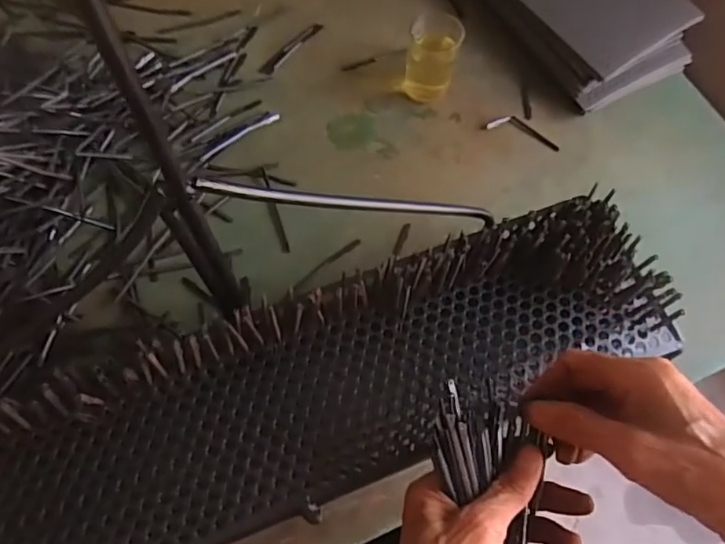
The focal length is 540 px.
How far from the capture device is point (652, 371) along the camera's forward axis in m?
0.286

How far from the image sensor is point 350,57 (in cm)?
62.1

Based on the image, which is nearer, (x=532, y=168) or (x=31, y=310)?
(x=31, y=310)

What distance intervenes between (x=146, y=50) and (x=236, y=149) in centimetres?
16.9

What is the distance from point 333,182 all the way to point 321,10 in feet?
0.801

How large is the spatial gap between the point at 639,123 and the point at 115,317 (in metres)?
0.580

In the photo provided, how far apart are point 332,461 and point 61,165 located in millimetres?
372

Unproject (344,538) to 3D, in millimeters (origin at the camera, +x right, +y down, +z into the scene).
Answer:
(-14, 206, 412)

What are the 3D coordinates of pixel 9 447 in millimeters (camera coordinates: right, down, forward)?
(-237, 118, 361)

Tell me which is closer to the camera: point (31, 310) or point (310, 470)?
point (310, 470)

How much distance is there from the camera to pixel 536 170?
0.576 metres

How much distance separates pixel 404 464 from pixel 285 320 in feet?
0.439

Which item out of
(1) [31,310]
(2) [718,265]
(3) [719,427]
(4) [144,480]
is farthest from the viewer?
(2) [718,265]

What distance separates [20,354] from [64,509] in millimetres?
173

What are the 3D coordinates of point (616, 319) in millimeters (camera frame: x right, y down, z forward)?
(191, 36, 406)

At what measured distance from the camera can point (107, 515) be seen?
13.41 inches

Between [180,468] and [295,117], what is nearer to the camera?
[180,468]

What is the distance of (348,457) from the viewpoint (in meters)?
0.362

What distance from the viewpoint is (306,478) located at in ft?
1.162

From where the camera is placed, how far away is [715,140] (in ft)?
1.918

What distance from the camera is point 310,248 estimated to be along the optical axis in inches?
20.41

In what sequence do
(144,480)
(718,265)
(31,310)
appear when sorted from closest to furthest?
(144,480) < (31,310) < (718,265)

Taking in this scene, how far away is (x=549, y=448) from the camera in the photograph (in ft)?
1.079
